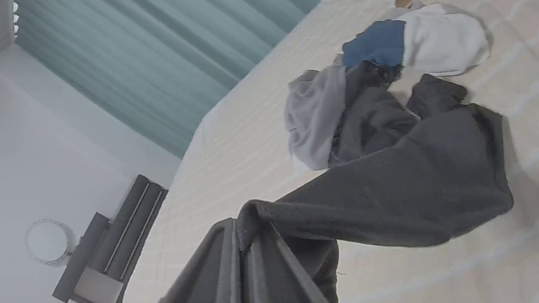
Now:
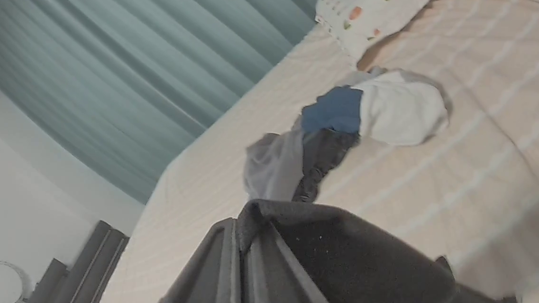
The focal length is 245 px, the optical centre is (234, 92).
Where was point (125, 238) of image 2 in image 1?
[163, 190]
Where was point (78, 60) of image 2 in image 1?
[110, 21]
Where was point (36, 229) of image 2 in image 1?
[78, 187]
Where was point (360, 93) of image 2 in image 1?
[402, 23]
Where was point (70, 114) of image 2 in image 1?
[105, 75]
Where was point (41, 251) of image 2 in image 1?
[84, 206]
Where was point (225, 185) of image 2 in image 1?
[264, 128]
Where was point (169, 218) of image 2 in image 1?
[208, 165]
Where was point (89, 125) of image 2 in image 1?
[124, 84]
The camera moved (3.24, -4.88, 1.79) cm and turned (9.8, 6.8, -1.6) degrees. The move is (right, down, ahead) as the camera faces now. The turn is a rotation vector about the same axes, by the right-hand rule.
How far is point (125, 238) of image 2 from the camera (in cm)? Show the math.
Match in image 1: (163, 190)
Lens distortion: too large to triangulate
Estimated depth ≈ 242.6 cm
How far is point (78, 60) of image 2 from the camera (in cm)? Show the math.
Match in image 1: (110, 21)
Lens distortion: too large to triangulate
Estimated depth ≈ 194.0 cm
